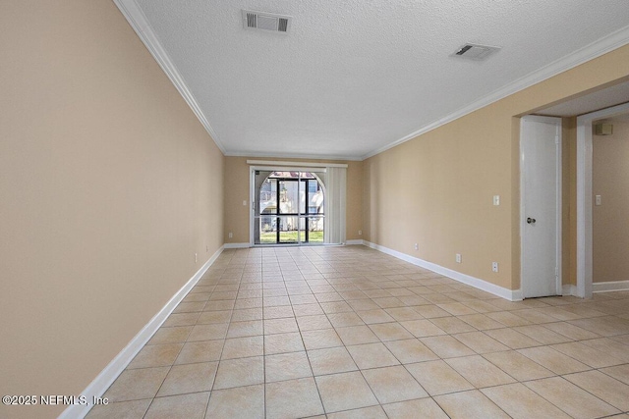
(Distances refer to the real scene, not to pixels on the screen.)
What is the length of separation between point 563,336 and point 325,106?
3.49 m

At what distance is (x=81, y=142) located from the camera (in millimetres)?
1361

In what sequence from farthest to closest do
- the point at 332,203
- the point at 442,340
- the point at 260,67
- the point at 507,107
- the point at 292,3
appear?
1. the point at 332,203
2. the point at 507,107
3. the point at 260,67
4. the point at 442,340
5. the point at 292,3

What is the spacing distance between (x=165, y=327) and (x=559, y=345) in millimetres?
3331

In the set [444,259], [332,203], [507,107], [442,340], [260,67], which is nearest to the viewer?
[442,340]

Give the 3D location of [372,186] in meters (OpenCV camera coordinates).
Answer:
(1.51, -0.58, 6.93)

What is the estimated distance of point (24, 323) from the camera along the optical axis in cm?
102

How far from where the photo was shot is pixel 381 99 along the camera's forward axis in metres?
3.46

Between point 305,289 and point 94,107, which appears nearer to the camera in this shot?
point 94,107

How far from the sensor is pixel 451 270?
161 inches

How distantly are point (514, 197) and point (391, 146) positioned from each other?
3101mm

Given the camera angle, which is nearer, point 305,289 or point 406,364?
point 406,364

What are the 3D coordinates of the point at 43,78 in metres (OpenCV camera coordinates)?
(-1.14, -0.55, 1.12)

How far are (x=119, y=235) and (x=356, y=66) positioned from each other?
2452 mm

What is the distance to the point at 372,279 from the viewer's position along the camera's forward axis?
160 inches

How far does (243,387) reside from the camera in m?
1.65

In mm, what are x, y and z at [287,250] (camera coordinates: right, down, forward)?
(-668, 1021, 6625)

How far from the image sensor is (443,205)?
14.0 feet

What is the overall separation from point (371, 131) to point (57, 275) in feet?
15.5

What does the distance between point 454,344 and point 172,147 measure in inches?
125

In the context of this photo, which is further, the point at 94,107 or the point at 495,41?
the point at 495,41

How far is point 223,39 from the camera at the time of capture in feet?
7.27

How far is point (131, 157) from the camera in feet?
6.21
